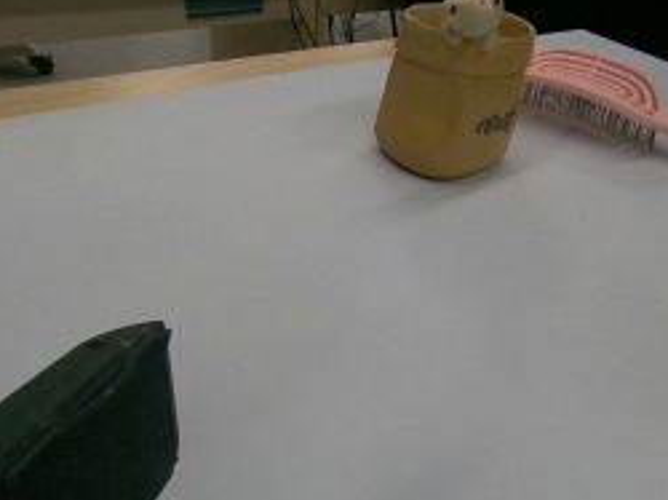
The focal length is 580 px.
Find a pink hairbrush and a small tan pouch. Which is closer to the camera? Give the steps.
Pink hairbrush: pixel (589, 92), depth ≈ 39.1 cm
Small tan pouch: pixel (452, 89), depth ≈ 30.0 cm
Depths: 30.0 < 39.1
Closer: small tan pouch
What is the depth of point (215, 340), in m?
0.215
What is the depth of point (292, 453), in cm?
18.2
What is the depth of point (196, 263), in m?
0.249
